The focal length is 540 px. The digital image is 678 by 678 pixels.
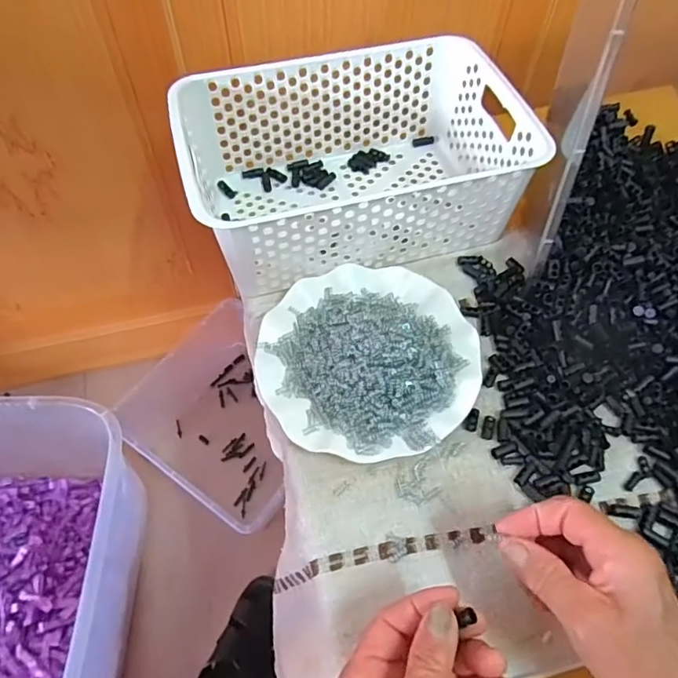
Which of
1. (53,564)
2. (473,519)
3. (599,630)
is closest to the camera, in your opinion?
(599,630)

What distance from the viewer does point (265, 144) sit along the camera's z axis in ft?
1.884

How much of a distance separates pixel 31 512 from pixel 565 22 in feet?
3.345

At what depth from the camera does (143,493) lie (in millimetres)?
852

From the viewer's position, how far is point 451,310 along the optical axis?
47.6 centimetres

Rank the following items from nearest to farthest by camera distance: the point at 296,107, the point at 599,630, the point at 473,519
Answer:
the point at 599,630
the point at 473,519
the point at 296,107

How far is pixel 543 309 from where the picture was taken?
0.468 m

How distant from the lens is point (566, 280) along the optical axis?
17.94 inches

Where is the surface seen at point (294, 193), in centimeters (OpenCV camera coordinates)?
(-4.8, -15.7, 57.9)

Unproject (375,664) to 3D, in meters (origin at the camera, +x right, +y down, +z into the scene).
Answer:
(0.021, 0.183, 0.302)

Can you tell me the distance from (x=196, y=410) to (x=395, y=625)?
2.345 feet

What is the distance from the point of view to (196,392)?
38.01 inches

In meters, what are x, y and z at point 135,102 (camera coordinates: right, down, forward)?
(-0.232, -0.270, 0.612)

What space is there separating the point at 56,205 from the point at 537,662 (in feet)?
2.359

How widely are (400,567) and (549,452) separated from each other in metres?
0.146

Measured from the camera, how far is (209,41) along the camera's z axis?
580mm

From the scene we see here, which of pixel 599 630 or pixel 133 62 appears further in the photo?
pixel 133 62

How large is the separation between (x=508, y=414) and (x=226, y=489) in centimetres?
60.4

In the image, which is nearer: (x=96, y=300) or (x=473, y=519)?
(x=473, y=519)

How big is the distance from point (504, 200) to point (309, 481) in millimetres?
298

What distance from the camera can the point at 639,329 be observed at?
45.6 cm

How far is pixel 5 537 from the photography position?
793mm

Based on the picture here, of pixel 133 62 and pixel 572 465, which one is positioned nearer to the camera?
pixel 572 465
